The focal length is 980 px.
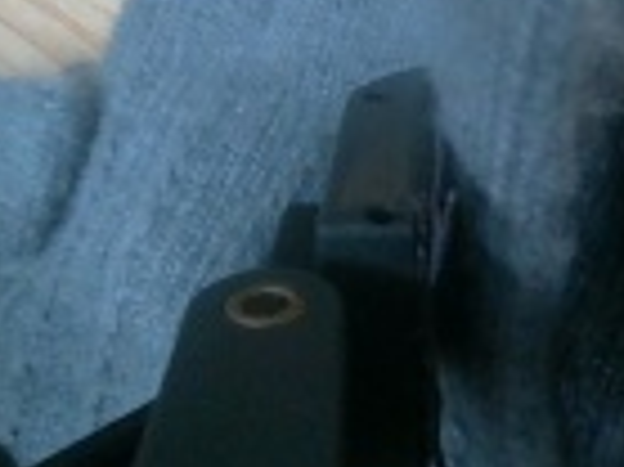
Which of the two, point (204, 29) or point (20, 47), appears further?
point (20, 47)

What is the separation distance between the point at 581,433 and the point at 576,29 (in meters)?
0.038

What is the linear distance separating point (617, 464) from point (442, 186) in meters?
0.030

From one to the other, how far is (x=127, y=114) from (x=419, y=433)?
0.073m

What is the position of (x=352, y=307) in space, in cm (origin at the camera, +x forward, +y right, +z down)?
(7.6, 0.3, 0.6)

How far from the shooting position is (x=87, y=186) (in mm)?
137

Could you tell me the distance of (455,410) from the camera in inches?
3.57

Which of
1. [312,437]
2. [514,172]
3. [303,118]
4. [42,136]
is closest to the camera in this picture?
[312,437]

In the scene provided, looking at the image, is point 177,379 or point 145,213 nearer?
point 177,379

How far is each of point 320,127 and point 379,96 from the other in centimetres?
2.0

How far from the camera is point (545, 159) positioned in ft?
0.287

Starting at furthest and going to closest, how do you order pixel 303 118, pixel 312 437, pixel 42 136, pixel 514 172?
pixel 42 136, pixel 303 118, pixel 514 172, pixel 312 437

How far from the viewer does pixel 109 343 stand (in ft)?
0.415

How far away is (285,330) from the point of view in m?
0.070

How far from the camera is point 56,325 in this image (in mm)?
132

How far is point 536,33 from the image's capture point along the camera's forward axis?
9.0cm

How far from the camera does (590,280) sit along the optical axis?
0.090 meters

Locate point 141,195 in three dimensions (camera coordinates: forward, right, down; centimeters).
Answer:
(13.1, -2.2, -0.5)

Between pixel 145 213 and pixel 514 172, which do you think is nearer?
pixel 514 172

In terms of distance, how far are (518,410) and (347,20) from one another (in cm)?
5.5

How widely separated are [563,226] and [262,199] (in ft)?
0.144

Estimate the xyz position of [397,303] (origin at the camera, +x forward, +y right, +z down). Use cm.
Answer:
(7.6, 0.7, 0.5)

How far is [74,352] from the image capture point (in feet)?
0.425
